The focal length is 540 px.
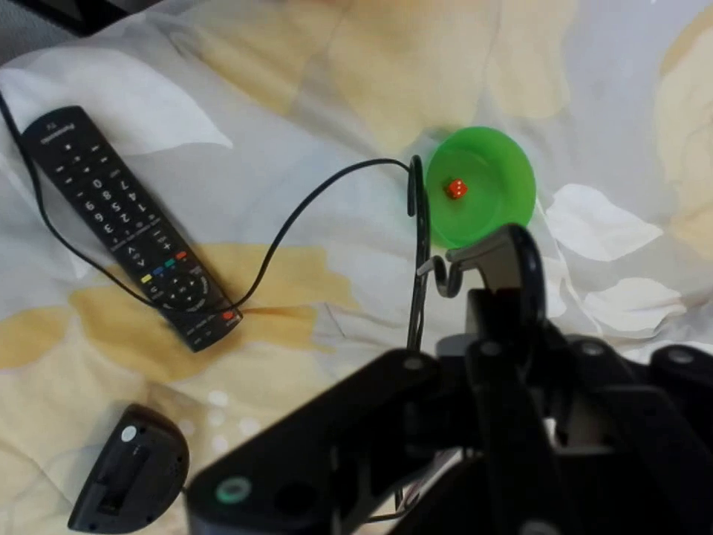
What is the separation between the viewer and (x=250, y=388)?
492mm

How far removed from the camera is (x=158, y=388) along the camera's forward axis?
474 mm

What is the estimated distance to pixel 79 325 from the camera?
0.453 meters

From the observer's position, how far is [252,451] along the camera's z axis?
3.72 inches

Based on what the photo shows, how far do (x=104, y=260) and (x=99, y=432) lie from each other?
0.141m

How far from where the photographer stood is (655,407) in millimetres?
94

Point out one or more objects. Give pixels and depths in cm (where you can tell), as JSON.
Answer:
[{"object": "red die", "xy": [455, 189], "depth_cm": 52.1}, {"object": "cord", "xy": [270, 254]}]

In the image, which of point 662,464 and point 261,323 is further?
point 261,323

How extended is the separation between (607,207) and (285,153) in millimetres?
362

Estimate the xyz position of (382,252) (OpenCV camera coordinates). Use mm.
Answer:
(25, -14, 512)

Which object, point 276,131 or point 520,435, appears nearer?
point 520,435

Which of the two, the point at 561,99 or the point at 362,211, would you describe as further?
the point at 561,99

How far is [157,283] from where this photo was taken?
0.453 meters

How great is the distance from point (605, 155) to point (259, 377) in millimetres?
434

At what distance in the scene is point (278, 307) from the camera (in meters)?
0.493

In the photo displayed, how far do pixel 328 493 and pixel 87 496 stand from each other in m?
0.426

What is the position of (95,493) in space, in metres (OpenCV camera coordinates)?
(-0.199, 0.173, 0.435)

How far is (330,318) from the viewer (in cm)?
50.4
